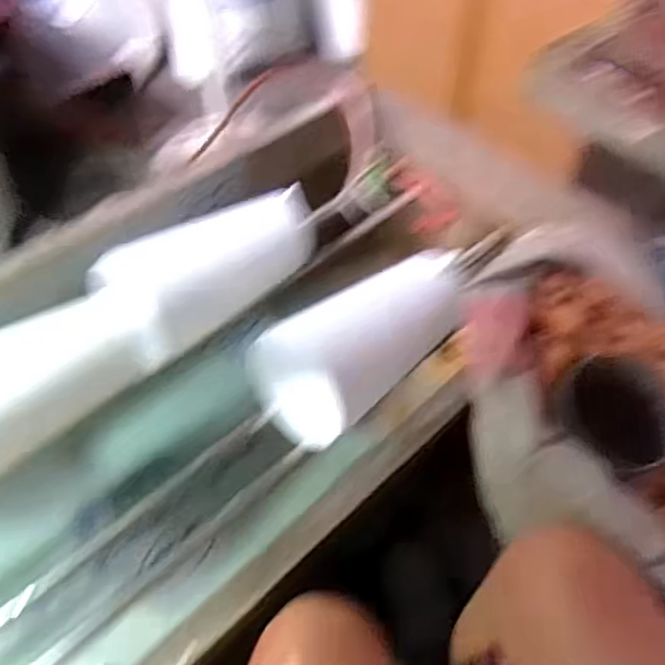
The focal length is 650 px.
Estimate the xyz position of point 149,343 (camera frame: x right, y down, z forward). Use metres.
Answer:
(-0.195, 0.012, 0.702)

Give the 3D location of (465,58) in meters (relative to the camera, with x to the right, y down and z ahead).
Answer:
(0.226, -0.466, 1.117)

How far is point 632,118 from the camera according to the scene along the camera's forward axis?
2.408ft

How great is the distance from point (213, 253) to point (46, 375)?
229 millimetres

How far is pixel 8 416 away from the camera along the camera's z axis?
69.1 centimetres

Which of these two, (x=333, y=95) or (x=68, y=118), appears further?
(x=68, y=118)

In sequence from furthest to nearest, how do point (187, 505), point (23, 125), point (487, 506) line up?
point (23, 125) → point (187, 505) → point (487, 506)

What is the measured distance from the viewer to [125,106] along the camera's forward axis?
5.470ft

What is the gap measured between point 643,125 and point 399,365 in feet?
1.272

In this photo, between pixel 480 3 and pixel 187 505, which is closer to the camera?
pixel 187 505

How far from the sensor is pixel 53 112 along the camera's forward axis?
1549 millimetres

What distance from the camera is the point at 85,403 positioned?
751mm

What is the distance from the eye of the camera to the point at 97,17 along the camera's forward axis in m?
1.742

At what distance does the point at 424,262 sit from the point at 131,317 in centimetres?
35.1

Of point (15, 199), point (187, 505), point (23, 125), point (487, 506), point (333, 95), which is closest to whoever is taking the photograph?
point (487, 506)

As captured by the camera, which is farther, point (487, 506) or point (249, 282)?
point (249, 282)

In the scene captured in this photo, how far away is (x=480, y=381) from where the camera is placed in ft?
1.938

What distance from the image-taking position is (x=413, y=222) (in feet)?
3.252

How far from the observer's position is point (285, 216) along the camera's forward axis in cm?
78.7

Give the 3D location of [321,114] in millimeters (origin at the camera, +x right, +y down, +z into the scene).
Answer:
(-15, -314, 951)

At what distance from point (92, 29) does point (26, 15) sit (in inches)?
6.47

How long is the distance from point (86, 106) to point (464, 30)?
3.161ft

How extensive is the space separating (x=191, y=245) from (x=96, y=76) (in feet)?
3.560
